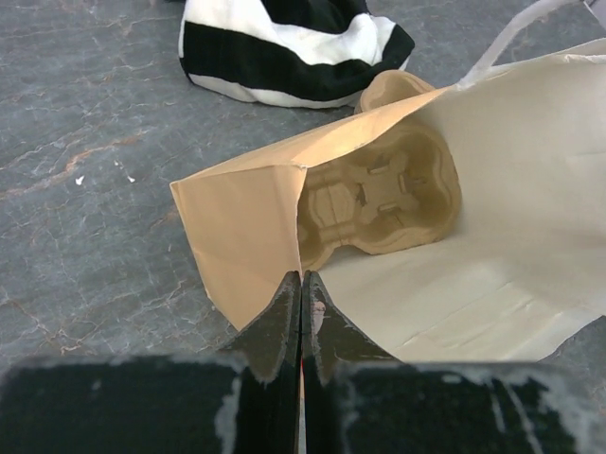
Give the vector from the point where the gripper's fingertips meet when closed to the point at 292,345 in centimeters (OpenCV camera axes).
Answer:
(-0.2, 0.5, -6.6)

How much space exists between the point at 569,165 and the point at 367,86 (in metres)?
0.28

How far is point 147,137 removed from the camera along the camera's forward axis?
0.44 m

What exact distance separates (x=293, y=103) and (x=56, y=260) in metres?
0.30

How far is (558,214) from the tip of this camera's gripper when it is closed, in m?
0.21

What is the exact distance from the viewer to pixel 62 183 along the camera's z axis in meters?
0.40

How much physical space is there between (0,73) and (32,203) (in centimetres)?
16.6

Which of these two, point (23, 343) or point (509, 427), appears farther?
point (23, 343)

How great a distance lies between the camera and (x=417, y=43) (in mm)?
619

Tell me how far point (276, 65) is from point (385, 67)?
141 millimetres

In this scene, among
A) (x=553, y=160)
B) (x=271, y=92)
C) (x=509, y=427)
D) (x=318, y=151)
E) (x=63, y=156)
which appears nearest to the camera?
(x=509, y=427)

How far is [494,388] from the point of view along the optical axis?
0.104 ft

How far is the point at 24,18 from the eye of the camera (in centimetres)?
47.3

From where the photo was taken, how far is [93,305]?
0.35 metres

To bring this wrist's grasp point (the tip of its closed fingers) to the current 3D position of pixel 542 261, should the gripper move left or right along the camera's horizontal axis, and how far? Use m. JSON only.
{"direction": "right", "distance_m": 0.166}

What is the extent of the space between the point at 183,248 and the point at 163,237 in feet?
0.07

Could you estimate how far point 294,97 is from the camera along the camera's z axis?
0.48 meters

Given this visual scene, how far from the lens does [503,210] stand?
0.30 meters

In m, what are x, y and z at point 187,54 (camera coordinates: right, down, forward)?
(-0.125, -0.186, 0.441)

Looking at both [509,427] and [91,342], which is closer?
[509,427]

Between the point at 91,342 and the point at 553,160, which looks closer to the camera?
the point at 553,160

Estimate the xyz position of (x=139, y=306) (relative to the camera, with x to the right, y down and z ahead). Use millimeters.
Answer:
(-145, 71, 364)

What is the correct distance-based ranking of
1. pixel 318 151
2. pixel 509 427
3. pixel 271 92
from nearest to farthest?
pixel 509 427, pixel 318 151, pixel 271 92

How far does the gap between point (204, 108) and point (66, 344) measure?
0.933 ft

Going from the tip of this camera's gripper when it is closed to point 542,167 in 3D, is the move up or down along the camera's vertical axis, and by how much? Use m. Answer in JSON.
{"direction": "up", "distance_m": 0.058}

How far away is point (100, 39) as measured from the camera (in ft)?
1.59

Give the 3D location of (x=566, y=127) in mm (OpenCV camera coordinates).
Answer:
(161, -61, 247)
